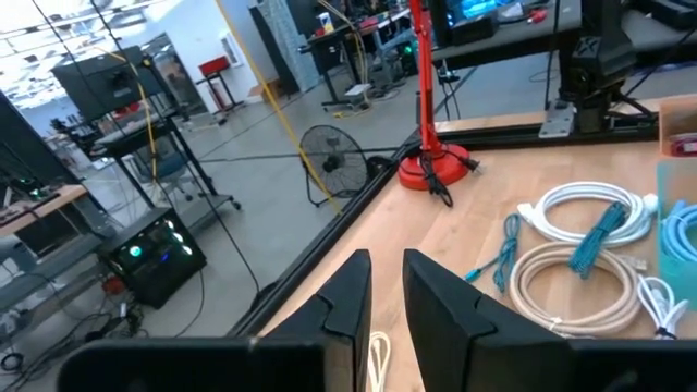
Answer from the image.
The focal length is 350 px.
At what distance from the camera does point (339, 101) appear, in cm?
483 cm
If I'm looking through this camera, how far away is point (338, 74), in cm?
537 cm
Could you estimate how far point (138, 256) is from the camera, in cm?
218 cm
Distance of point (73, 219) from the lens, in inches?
88 in
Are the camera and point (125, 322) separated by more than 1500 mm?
yes
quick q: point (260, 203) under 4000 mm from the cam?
yes
